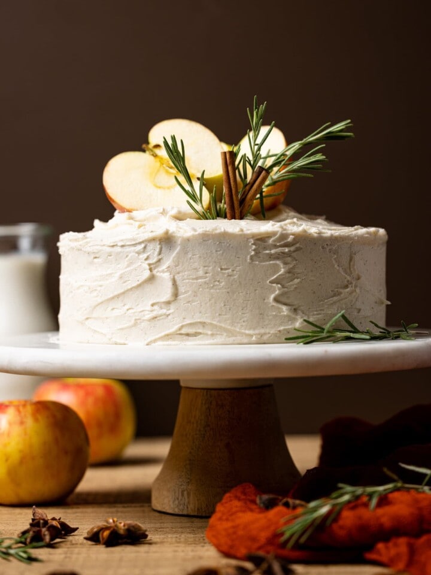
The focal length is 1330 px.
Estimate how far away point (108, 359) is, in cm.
73.3
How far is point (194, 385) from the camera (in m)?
0.86
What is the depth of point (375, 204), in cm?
121.1
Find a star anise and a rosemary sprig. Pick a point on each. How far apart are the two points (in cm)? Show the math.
Star anise: pixel (116, 532), depth ≈ 74.7 cm
Rosemary sprig: pixel (351, 332), depth ≈ 79.7 cm
Offset across the image ≈ 17.7 cm
Depth offset = 79.7 − 74.7 = 5.0 cm
Distance = √(offset across the image² + depth offset²) = √(17.7² + 5.0²) = 18.4 cm
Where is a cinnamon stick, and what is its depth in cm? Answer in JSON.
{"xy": [230, 185], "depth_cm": 80.5}
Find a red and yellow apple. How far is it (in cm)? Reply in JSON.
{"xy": [96, 412], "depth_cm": 103.6}
